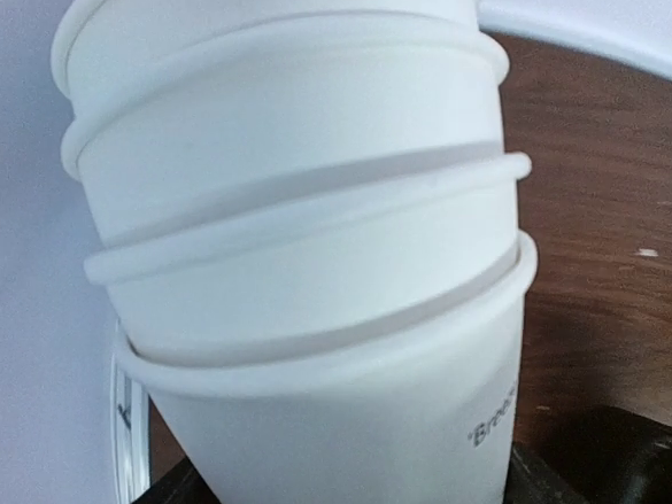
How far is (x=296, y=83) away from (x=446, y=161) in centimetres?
2.2

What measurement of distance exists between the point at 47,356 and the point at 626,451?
1.162 ft

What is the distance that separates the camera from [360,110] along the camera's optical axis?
0.145 ft

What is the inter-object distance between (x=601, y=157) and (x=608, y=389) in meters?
0.172

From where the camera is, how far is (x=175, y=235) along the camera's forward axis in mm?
46

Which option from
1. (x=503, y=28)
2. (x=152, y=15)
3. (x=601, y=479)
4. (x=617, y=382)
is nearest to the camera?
(x=152, y=15)

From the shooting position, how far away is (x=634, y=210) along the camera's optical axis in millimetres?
230

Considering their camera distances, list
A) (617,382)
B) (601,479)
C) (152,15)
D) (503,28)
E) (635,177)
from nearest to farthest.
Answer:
1. (152,15)
2. (601,479)
3. (617,382)
4. (635,177)
5. (503,28)

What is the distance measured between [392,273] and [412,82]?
2.5cm

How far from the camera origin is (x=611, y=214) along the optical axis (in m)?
0.232

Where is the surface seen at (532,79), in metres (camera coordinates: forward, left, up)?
(0.253, -0.150, 0.136)

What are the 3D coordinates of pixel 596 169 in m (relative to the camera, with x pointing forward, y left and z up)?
(0.238, -0.193, 0.064)

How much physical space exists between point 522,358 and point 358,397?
8.61 inches

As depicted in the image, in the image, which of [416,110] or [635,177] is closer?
[416,110]

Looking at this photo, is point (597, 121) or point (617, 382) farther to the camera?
point (597, 121)

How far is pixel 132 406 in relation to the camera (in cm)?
24.8

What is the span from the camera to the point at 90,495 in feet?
0.769

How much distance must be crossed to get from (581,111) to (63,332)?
1.382 ft

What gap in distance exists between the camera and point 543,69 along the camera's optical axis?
0.254m

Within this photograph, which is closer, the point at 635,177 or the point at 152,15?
the point at 152,15

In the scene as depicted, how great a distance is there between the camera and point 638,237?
0.745 feet

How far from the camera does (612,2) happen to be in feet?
0.729

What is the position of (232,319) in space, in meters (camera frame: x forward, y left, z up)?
(0.047, 0.013, -0.008)
